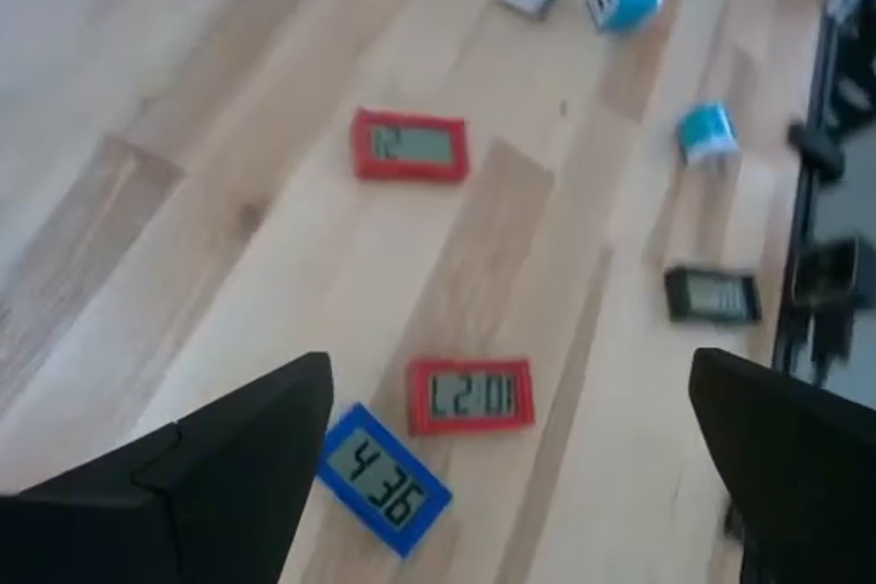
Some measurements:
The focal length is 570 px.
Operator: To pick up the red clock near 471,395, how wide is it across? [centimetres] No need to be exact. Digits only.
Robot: 4
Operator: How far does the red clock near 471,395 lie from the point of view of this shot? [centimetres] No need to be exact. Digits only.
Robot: 28
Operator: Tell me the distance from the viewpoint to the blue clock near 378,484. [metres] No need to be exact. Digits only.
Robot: 0.25
